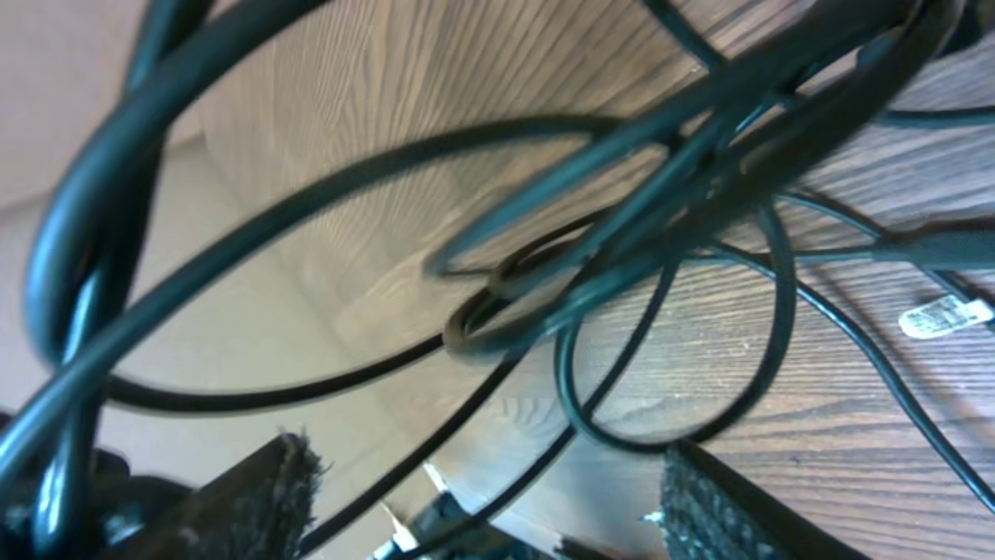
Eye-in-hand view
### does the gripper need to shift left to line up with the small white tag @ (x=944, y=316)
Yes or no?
no

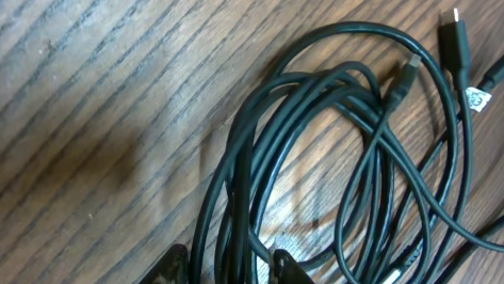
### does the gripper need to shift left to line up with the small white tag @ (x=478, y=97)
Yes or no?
no

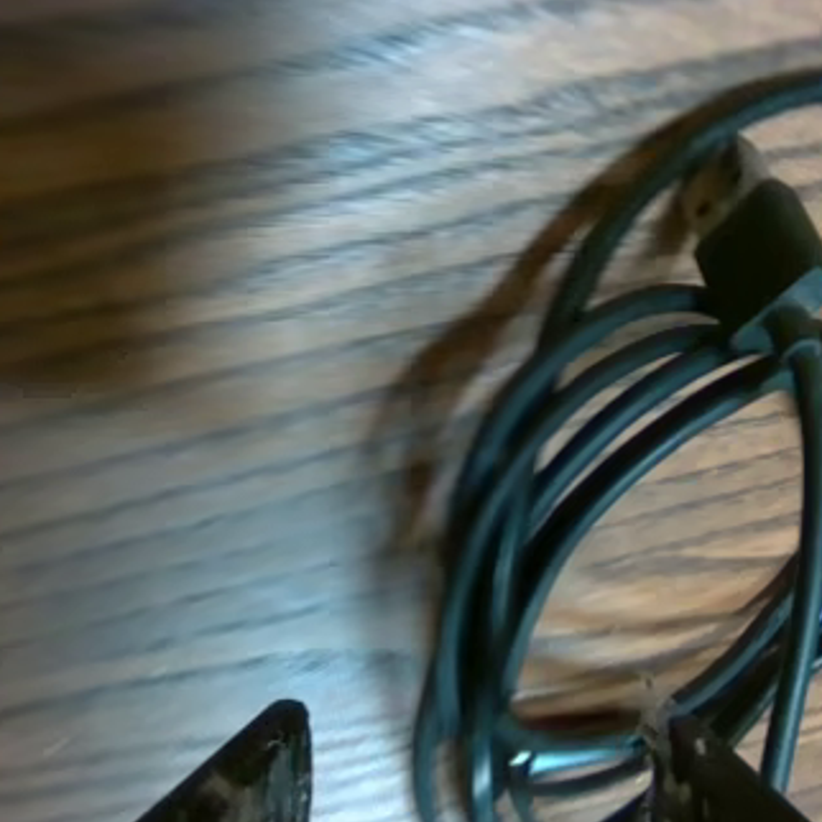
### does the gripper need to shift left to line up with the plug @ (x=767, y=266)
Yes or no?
no

